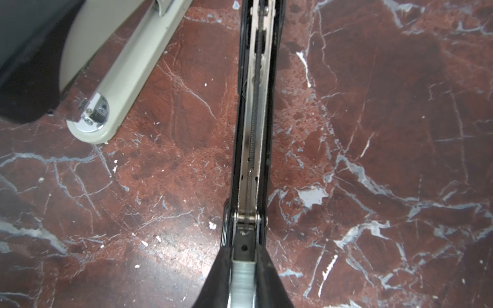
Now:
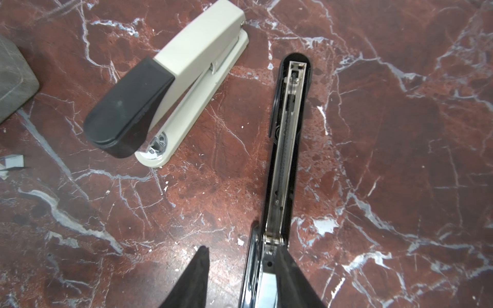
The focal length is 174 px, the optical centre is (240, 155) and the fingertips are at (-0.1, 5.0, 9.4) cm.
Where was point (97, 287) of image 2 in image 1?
[39, 297]
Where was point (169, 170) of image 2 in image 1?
[117, 146]
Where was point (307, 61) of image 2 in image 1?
out of view
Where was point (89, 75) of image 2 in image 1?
out of view
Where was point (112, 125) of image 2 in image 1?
out of view
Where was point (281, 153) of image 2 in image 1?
[251, 110]
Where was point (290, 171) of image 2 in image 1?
[263, 131]
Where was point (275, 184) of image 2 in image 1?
[245, 149]
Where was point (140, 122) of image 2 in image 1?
[34, 63]
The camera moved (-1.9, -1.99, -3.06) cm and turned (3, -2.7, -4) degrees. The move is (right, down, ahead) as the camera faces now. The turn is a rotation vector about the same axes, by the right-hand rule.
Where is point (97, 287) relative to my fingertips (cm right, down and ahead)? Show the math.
In image 1: (39, 297)
Lens distortion: small
With the camera's turn undone = (39, 297) rotated by (-3, 2.7, 4) degrees = (40, 290)
Shift in x = 40 − 97 = -57 px
Pixels from centre = 40 − 240 = -200 px
Depth = (focal length × move right − pixels from centre × move ahead) / shift = (174 × (-1.9) − (-200) × (-3.06)) / (-57) = (-330.6 − 612) / (-57) = -942.6 / (-57) = 16.5 cm
Right of the camera ≈ -13.6 cm
Down from the camera ≈ 11.8 cm
From the fingertips = (right, down, depth) − fingertips = (-13.6, 11.8, 16.5) − (-0.1, 5.0, 9.4) = (-13.5, 6.8, 7.1) cm
Between the fingers? no
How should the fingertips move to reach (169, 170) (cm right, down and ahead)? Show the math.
In image 1: (117, 146)
Lens distortion: small
With the camera's turn undone = (117, 146) rotated by (-3, 2.7, 4) degrees = (130, 147)
Shift in x = 130 − 169 = -39 px
Pixels from centre = 130 − 240 = -110 px
Depth = (focal length × move right − pixels from centre × move ahead) / shift = (174 × (-1.9) − (-110) × (-3.06)) / (-39) = (-330.6 − 336.6) / (-39) = -667.2 / (-39) = 17.1 cm
Right of the camera = (x − centre x) × depth / focal length = (169 − 240) × 17.1 / 174 = -7.0 cm
Down from the camera = (y − centre y) × depth / focal length = (170 − 155) × 17.1 / 174 = 1.5 cm
From the fingertips = (right, down, depth) − fingertips = (-7.0, 1.5, 17.1) − (-0.1, 5.0, 9.4) = (-6.9, -3.5, 7.7) cm
Between the fingers? no
